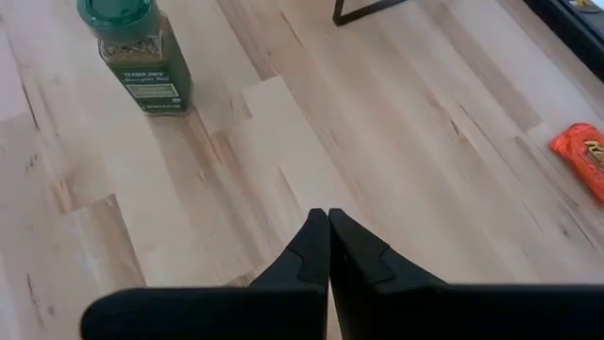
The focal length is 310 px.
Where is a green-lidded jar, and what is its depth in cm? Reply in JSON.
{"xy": [139, 48], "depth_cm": 20.6}
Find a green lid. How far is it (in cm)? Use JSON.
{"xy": [120, 19], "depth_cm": 18.8}
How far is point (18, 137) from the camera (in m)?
0.267
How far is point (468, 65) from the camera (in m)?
0.330
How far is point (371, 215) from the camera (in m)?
0.266
